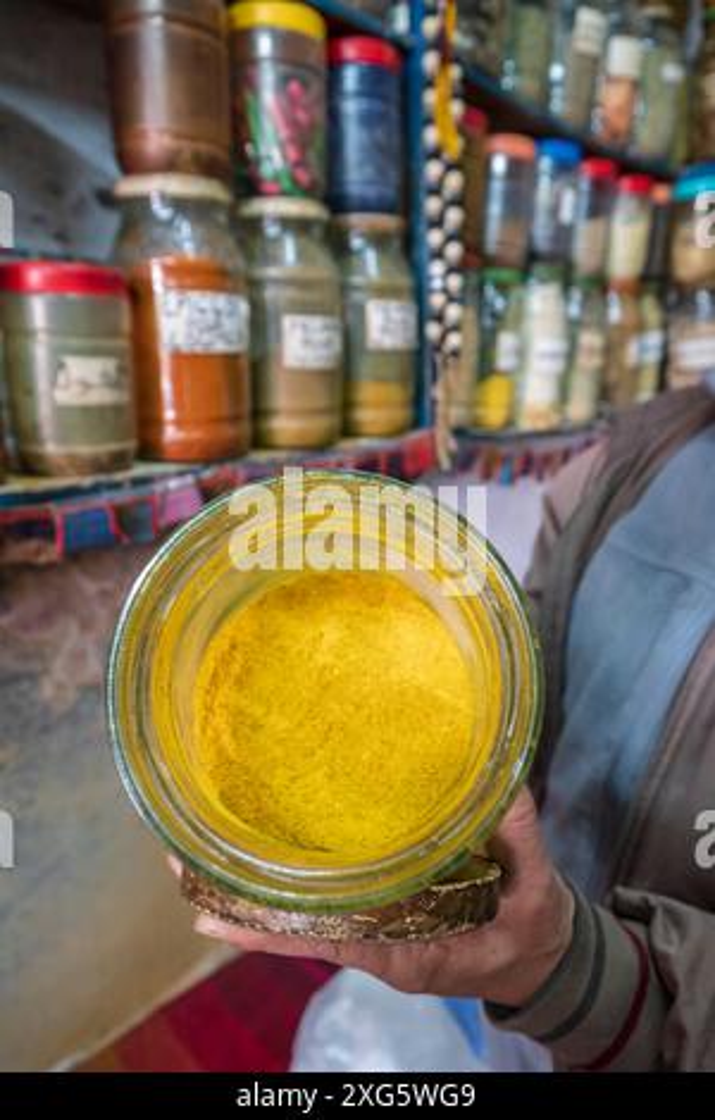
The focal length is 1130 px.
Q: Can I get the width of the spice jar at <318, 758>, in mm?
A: 105
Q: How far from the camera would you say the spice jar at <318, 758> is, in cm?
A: 25.4
